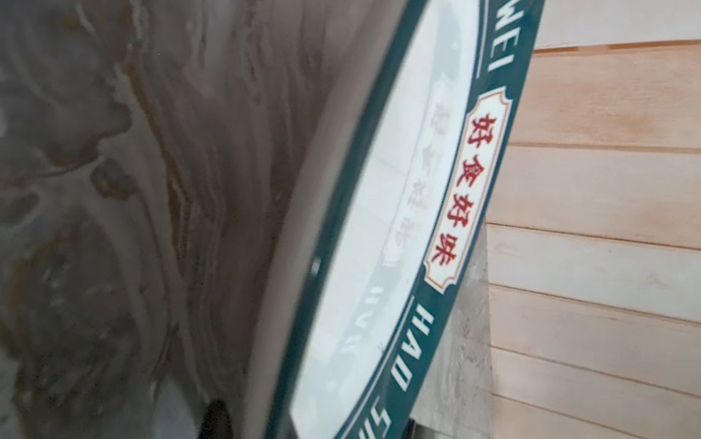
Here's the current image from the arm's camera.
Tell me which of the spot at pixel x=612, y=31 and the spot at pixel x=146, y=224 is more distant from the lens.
the spot at pixel x=612, y=31
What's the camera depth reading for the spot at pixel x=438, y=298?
~9.2 in
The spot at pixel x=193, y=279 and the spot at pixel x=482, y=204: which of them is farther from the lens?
the spot at pixel x=482, y=204
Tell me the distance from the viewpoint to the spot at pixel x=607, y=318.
~16.9 in
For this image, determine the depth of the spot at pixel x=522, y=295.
~17.5 in
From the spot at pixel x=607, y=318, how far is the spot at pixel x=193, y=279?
~15.7 in
